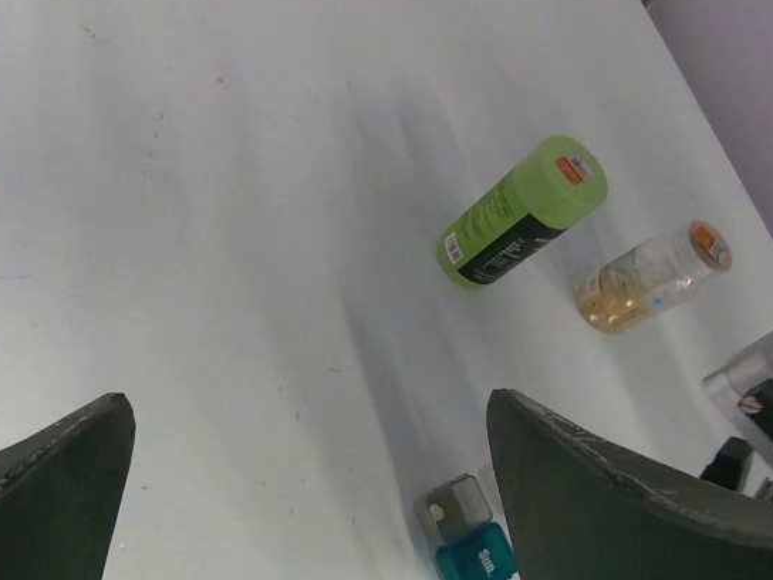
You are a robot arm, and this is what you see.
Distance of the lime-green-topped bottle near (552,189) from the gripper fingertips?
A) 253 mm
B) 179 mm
A) 253 mm
